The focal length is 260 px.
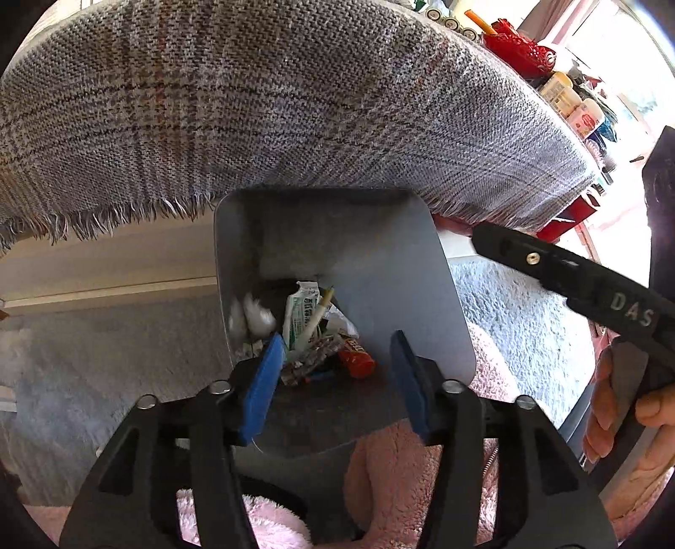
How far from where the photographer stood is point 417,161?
17.6 cm

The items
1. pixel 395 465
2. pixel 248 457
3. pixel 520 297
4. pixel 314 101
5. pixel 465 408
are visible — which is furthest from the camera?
pixel 520 297

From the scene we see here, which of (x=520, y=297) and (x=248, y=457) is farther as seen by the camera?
(x=520, y=297)

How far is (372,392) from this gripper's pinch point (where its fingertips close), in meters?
0.062

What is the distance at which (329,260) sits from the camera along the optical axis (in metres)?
0.188

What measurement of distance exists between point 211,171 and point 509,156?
0.235m

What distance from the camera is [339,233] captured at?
0.197m

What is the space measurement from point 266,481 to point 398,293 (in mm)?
332

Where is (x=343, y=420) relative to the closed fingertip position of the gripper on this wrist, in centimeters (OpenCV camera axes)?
(0.3, 6.1, 1.8)

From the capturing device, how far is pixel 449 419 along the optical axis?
0.205 feet

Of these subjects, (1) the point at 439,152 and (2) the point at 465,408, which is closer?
(2) the point at 465,408

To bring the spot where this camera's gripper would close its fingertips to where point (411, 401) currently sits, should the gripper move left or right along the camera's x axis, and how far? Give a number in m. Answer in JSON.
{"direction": "right", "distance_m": 0.025}

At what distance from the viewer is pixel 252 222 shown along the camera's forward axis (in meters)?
0.173

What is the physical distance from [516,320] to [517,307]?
41 millimetres

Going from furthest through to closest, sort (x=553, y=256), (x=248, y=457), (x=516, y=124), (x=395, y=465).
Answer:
(x=248, y=457), (x=395, y=465), (x=516, y=124), (x=553, y=256)

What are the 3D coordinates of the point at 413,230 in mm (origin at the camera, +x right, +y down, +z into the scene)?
(67, -37, 223)

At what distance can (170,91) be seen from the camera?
0.074 metres

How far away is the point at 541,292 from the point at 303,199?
32.73 inches

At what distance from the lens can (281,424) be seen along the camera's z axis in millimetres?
136

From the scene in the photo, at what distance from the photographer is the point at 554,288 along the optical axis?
0.086m

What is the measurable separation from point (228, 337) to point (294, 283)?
58 millimetres

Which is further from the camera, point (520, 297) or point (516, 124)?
point (520, 297)

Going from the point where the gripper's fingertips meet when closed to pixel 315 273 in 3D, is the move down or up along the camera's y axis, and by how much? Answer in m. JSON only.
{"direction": "up", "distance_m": 0.034}

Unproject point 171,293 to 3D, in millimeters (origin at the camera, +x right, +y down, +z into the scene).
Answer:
(-233, 29, 309)

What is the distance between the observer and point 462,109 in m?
0.121

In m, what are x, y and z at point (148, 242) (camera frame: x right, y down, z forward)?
(-0.187, -0.029, 0.205)

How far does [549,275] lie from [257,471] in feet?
1.322
